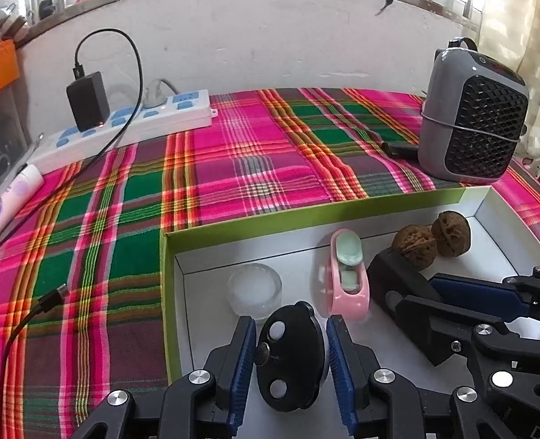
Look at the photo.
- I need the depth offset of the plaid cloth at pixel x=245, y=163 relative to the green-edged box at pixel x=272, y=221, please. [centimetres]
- Roughly 9.6 cm farther from the camera.
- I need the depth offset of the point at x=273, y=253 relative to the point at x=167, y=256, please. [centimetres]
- Roughly 3.1 cm farther from the camera.
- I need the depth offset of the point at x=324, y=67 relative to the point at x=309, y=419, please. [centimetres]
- Roughly 36.3 cm farther from the camera.
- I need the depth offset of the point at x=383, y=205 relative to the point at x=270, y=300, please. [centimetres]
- Roughly 3.3 cm farther from the camera.
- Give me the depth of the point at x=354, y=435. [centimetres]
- Depth: 5.7 cm.
